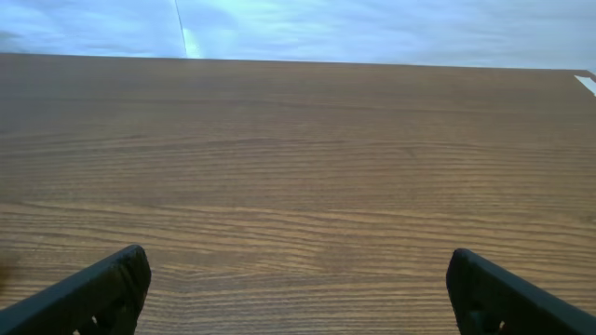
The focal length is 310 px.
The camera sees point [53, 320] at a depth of 6 cm.
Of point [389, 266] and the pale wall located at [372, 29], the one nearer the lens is point [389, 266].
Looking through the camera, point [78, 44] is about 60 cm away.
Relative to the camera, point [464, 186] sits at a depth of 35 cm.
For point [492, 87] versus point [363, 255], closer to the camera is point [363, 255].
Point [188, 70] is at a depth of 57 cm.
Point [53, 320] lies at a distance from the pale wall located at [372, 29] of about 62 cm.
